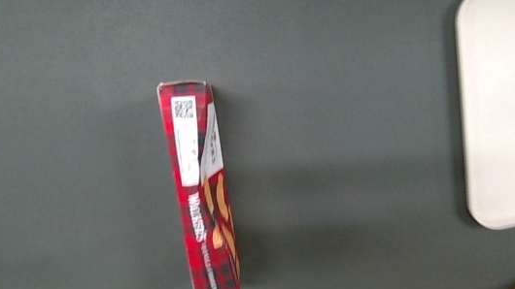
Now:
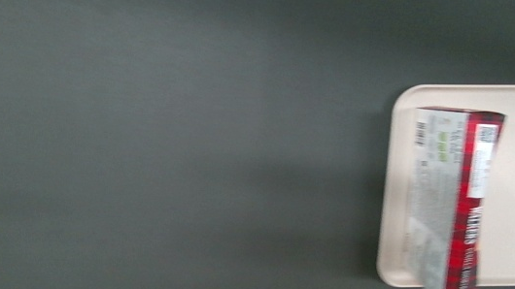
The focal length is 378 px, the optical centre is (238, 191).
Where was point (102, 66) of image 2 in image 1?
[119, 42]
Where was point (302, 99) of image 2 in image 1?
[349, 32]
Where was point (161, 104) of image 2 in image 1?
[191, 71]
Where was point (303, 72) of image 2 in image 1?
[344, 0]
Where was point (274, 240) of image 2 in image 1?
[345, 201]
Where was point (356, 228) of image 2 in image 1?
[436, 170]
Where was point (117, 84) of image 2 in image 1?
[138, 59]
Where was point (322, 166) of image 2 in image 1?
[384, 105]
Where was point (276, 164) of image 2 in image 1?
[332, 114]
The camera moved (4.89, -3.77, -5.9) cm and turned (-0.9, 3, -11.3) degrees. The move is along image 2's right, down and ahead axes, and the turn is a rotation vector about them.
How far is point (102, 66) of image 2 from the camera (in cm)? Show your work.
In image 1: (119, 42)
Lens distortion: small
With the camera's turn undone = (119, 42) rotated by (0.9, -3, 11.3) degrees = (129, 10)
Shift in y = 10 − 66 = -56 px
Pixels from centre = 10 − 191 = -181 px
Depth = (focal length × move down − pixels from centre × move ahead) ÷ shift = (378 × (-3.77) − (-181) × (-5.9)) ÷ (-56) = (-1425.06 − 1067.9) ÷ (-56) = -2492.96 ÷ (-56) = 44.5 cm
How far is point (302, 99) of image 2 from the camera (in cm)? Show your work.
In image 1: (349, 32)
Lens distortion: small
With the camera's turn undone = (349, 32) rotated by (0.9, -3, 11.3) degrees = (358, 50)
Shift in x = 358 − 302 = 56 px
Pixels from centre = 358 − 238 = 120 px
Depth = (focal length × move right − pixels from centre × move ahead) ÷ shift = (378 × 4.89 − 120 × (-5.9)) ÷ 56 = (1848.42 − (-708)) ÷ 56 = 2556.42 ÷ 56 = 45.7 cm
